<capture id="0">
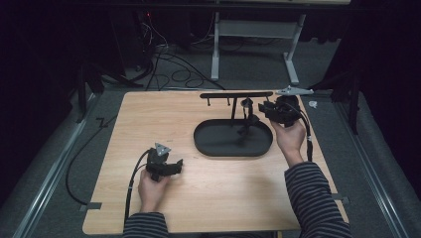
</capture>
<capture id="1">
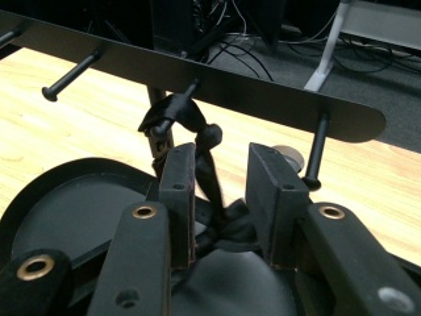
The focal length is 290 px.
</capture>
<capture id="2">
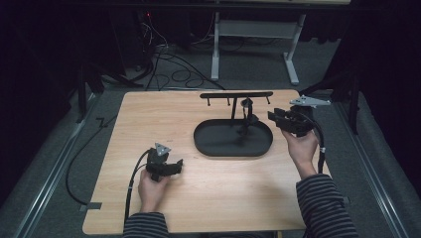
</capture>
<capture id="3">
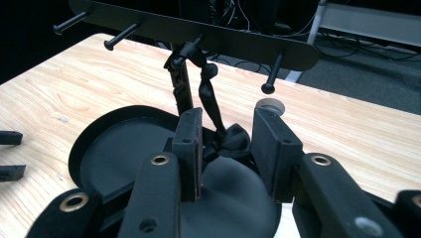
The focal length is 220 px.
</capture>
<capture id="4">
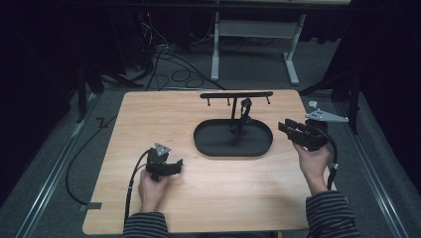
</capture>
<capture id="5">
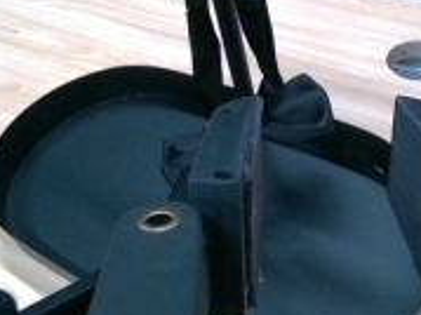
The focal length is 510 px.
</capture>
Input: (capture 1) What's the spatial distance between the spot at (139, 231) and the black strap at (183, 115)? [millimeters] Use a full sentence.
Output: The spot at (139, 231) and the black strap at (183, 115) are 85 mm apart.
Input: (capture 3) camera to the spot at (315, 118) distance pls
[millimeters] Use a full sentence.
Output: The z-distance from the camera to the spot at (315, 118) is 351 mm.
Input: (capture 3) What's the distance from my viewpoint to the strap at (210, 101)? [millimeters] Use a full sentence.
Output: The image puts the strap at (210, 101) at a depth of 190 mm.
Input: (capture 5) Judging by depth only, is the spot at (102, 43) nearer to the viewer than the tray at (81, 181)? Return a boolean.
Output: false
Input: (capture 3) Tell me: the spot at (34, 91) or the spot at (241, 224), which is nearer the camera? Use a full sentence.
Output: Of the spot at (34, 91) and the spot at (241, 224), the one in front from the camera's view is the spot at (241, 224).
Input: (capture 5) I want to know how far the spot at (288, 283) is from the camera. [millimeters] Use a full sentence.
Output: The image puts the spot at (288, 283) at a depth of 275 mm.
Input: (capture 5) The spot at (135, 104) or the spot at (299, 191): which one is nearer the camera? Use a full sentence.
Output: Measured from the camera, the closer of the spot at (135, 104) and the spot at (299, 191) is the spot at (299, 191).
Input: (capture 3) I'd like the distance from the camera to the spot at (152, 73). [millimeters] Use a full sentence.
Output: From the lens, the spot at (152, 73) is about 468 mm away.
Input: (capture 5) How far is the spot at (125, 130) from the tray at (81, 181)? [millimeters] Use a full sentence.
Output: From the spot at (125, 130) to the tray at (81, 181) it is 51 mm.
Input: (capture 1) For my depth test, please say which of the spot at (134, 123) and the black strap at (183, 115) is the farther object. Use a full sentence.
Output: Between the spot at (134, 123) and the black strap at (183, 115), the more distant from the lens is the spot at (134, 123).
